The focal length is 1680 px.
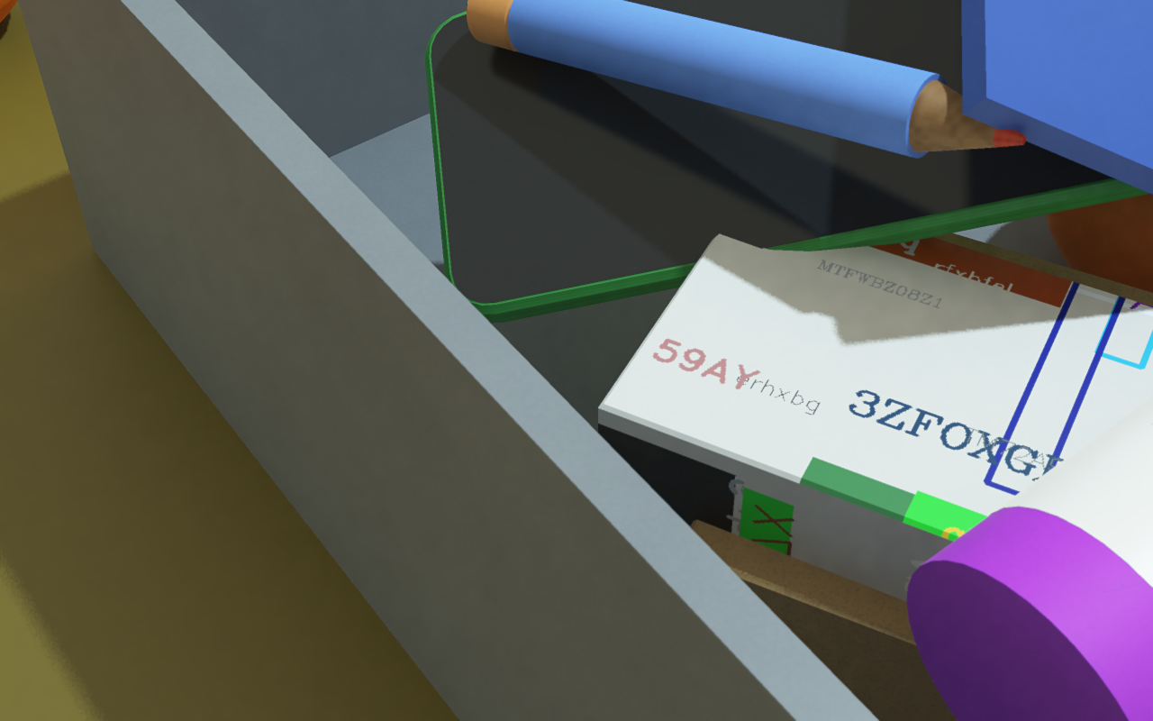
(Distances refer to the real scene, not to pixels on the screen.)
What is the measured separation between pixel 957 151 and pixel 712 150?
0.051m

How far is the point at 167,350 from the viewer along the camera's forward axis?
16.68 inches

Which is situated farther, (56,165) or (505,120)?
(56,165)

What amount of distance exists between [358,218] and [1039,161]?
5.75 inches

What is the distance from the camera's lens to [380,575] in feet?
1.148

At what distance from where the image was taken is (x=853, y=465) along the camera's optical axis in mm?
308

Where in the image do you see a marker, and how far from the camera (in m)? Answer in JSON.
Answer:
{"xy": [742, 71], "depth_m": 0.328}

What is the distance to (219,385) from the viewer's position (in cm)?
39.6

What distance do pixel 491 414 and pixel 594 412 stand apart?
0.498 ft

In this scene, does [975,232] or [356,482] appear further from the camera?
[975,232]

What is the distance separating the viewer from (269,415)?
36.8cm

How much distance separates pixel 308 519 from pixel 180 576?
0.101ft

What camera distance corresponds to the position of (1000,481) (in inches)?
11.99

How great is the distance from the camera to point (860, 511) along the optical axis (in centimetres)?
30.3

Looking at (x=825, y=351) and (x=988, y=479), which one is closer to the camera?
(x=988, y=479)

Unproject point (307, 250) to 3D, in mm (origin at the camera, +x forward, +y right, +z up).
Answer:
(292, -47, 19)

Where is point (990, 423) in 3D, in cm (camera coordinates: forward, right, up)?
(31.4, 7.7, -1.2)

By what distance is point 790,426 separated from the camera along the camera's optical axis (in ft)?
1.031
